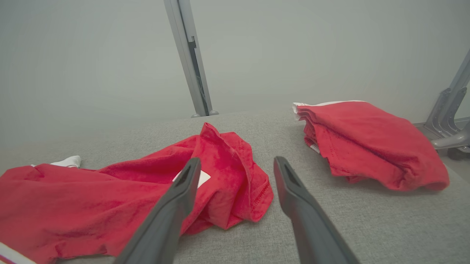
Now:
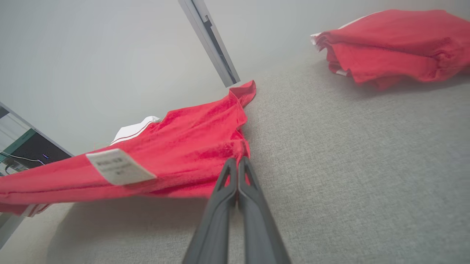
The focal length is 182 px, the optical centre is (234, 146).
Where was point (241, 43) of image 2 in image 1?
[221, 73]
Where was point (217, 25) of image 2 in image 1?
[201, 48]
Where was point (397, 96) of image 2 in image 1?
[363, 193]
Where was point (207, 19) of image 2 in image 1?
[192, 40]
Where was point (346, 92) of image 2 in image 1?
[318, 173]
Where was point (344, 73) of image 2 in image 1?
[318, 150]
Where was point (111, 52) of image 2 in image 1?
[72, 36]
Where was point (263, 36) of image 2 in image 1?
[243, 73]
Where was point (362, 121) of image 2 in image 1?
[332, 215]
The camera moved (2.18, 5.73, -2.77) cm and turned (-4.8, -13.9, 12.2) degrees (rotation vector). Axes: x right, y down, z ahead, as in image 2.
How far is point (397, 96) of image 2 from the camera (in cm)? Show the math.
Match in image 1: (363, 193)
Lens distortion: too large to triangulate
Depth ≈ 19.5 cm
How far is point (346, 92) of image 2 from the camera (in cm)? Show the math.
Match in image 1: (318, 173)
Lens distortion: small
Without the rotation = (318, 173) rotated by (4.8, 13.9, -12.2) degrees = (382, 134)
Parallax in y = 134 - 92 = 42 px
Pixels from centre = 134 - 146 = -12 px
Depth = (focal length · move down - pixels from centre · move ahead) / parallax = (182 · 5.73 - (-12) · (-2.77)) / 42 = (1042.86 - 33.24) / 42 = 1009.62 / 42 = 24.0 cm
